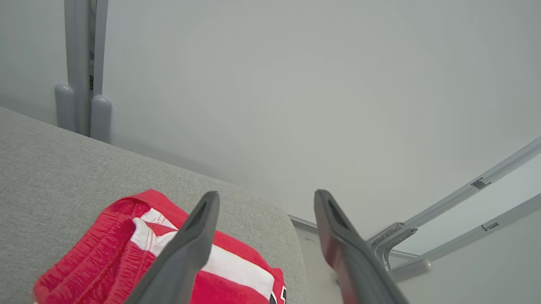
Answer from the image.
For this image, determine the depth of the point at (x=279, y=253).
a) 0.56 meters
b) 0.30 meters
b)
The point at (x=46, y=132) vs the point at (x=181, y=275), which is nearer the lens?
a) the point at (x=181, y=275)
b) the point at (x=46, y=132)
a)
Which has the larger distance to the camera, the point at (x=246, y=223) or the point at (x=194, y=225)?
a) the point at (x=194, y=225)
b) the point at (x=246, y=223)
b)
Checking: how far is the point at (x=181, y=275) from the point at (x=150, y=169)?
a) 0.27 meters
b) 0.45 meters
a)
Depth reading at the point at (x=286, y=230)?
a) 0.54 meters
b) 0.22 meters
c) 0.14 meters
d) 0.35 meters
d)
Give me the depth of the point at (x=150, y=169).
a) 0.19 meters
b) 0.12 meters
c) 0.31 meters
c)
